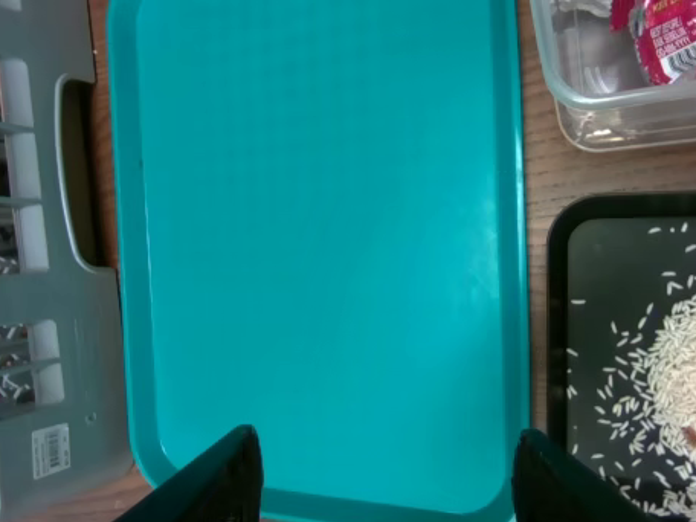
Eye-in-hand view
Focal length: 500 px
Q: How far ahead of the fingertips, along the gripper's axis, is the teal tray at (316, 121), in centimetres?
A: 27.5 cm
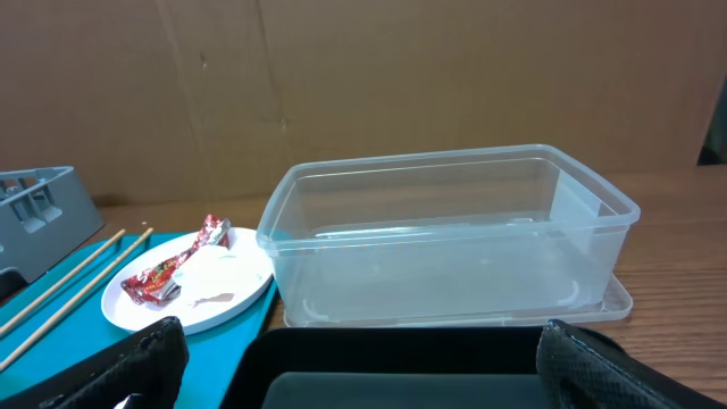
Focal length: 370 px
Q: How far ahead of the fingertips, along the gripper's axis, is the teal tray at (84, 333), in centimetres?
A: 20.7 cm
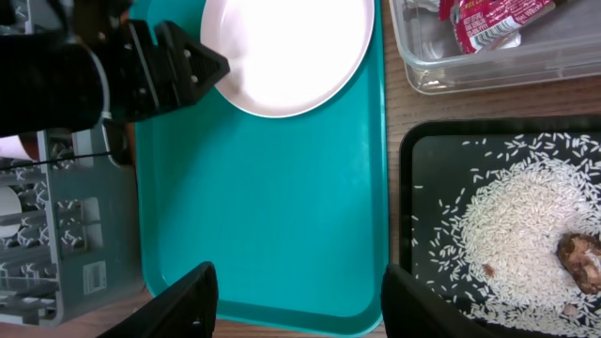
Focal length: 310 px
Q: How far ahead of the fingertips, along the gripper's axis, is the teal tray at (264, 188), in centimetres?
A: 22.6 cm
